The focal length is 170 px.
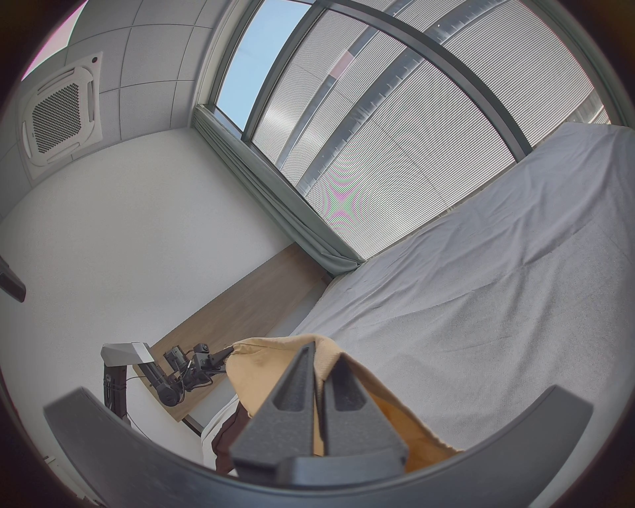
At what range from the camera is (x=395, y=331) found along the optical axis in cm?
41.5

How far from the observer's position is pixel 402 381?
10.48 inches

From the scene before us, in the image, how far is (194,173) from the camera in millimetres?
1326

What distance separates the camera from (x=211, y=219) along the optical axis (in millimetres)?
1225

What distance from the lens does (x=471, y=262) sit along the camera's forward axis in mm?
377

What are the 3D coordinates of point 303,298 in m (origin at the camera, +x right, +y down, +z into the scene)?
(-0.100, 0.331, 1.280)

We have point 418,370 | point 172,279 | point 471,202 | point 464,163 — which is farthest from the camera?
point 172,279

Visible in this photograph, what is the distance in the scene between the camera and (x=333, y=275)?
1482mm

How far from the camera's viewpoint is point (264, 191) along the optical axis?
4.511 ft

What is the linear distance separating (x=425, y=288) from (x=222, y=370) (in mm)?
613

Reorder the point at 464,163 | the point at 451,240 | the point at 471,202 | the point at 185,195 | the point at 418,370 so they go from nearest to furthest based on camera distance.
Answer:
1. the point at 418,370
2. the point at 451,240
3. the point at 471,202
4. the point at 464,163
5. the point at 185,195

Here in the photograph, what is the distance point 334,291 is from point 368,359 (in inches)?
30.88

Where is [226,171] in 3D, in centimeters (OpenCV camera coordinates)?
(-93.4, -85.5, 153.9)

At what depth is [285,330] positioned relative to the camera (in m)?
1.085

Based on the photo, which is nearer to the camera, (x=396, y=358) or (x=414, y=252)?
(x=396, y=358)

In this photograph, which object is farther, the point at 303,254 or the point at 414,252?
the point at 303,254

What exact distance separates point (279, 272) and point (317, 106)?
1261 millimetres

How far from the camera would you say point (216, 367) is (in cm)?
34.8

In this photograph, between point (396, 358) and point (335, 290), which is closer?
point (396, 358)

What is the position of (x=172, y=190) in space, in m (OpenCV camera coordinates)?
(-1.226, -0.540, 1.130)

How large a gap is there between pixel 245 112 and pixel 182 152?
0.791m

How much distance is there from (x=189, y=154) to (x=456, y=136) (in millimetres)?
2275

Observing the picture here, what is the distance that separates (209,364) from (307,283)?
103.9cm
